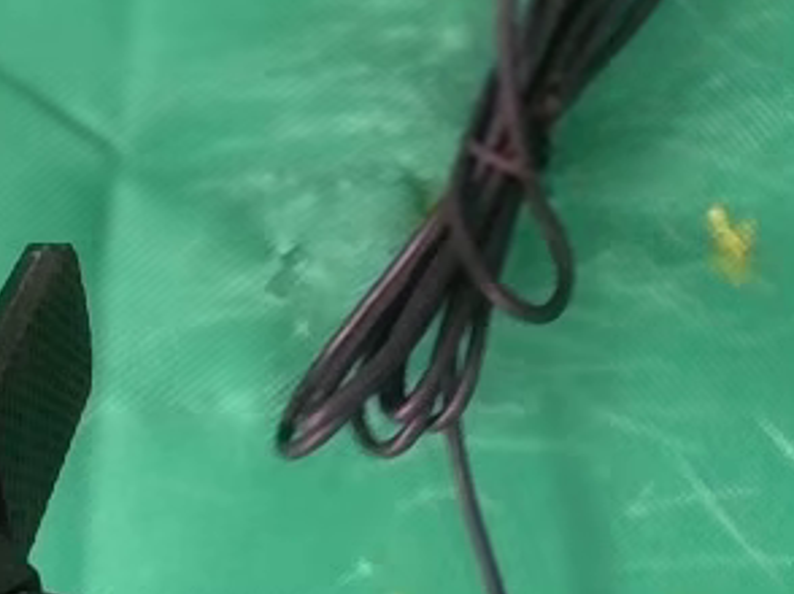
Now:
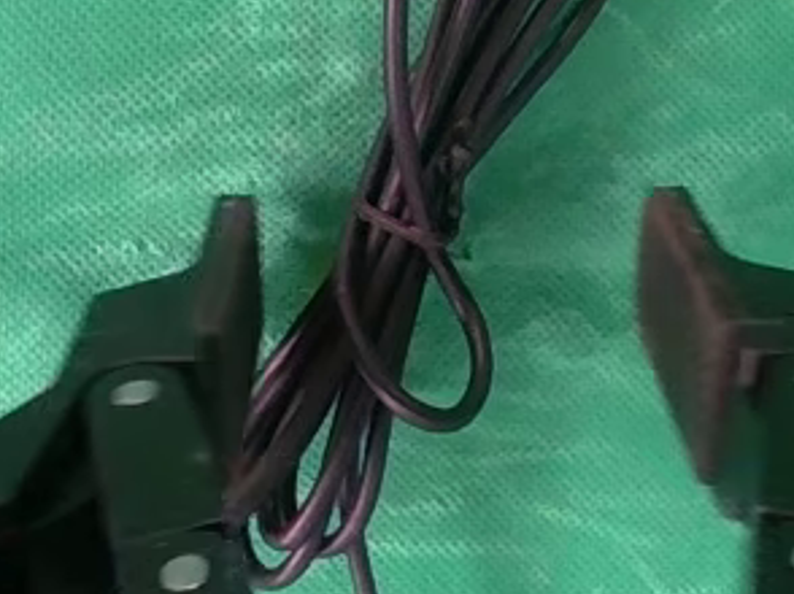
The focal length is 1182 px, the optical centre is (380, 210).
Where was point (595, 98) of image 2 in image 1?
[659, 67]
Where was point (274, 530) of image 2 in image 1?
[389, 407]
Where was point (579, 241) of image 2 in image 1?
[642, 187]
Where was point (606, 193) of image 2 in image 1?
[665, 146]
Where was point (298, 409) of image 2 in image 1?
[407, 315]
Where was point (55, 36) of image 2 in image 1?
[220, 1]
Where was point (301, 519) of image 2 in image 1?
[407, 407]
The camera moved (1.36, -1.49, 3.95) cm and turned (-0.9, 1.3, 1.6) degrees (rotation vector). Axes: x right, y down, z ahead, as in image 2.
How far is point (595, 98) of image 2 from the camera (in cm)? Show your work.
Same point in image 1: (659, 67)
Lens distortion: small
With the camera's turn undone = (659, 67) rotated by (0.9, -1.3, -1.6) degrees = (627, 42)
Disparity in y = 42 - 98 = -56 px
Pixels from centre = 42 - 210 = -168 px
Depth = (focal length * move down - pixels from centre * move ahead) / disparity = (1182 * (-1.49) - (-168) * 3.95) / (-56) = (-1761.18 - (-663.6)) / (-56) = -1097.58 / (-56) = 19.6 cm
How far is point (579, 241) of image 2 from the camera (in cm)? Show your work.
Same point in image 1: (642, 187)
Lens distortion: small
With the camera's turn undone = (642, 187) rotated by (0.9, -1.3, -1.6) degrees = (613, 162)
Disparity in y = 162 - 241 = -79 px
Pixels from centre = 162 - 210 = -48 px
Depth = (focal length * move down - pixels from centre * move ahead) / disparity = (1182 * (-1.49) - (-48) * 3.95) / (-79) = (-1761.18 - (-189.6)) / (-79) = -1571.58 / (-79) = 19.9 cm
